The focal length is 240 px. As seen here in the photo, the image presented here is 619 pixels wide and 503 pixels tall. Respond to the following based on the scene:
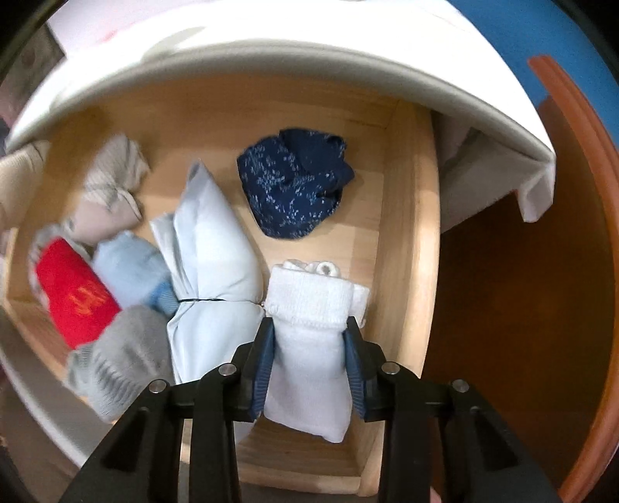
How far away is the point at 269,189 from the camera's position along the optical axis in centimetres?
15.8

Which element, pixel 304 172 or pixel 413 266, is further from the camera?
pixel 304 172

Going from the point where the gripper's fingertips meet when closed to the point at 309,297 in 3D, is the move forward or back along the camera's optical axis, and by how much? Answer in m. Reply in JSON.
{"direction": "back", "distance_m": 0.026}

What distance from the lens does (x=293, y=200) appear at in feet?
0.515

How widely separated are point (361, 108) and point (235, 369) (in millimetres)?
231

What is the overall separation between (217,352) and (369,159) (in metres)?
0.198

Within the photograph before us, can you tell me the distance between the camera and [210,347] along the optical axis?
0.114 metres

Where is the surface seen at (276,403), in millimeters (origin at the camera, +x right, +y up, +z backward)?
(-17, -73, -107)

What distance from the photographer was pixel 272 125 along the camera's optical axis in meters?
0.205

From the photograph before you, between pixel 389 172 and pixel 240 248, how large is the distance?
0.435ft

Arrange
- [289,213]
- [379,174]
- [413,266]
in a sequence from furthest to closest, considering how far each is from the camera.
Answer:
[379,174], [289,213], [413,266]

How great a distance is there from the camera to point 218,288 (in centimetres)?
12.9

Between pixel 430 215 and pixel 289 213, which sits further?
pixel 289 213

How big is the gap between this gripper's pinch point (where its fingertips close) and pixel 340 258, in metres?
0.073

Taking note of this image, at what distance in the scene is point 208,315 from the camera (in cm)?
12.1

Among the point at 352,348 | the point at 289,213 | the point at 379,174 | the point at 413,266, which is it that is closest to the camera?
the point at 352,348

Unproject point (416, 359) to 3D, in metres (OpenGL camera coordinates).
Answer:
(0.053, -0.048, -0.102)

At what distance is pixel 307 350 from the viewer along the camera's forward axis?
10.1 centimetres

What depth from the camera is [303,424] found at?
102 millimetres

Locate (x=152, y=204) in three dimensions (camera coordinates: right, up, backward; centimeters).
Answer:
(-15.2, 5.6, -18.9)

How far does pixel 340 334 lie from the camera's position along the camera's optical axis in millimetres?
100

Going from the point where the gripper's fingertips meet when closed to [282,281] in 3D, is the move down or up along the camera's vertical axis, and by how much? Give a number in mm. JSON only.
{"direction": "up", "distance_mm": 28}

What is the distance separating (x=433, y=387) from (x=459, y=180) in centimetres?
11.8

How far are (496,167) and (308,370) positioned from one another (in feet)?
0.443

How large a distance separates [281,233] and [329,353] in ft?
0.321

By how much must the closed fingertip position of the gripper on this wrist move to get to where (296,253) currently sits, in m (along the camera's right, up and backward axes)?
(-0.011, 0.043, -0.056)

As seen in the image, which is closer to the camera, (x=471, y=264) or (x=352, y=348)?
(x=352, y=348)
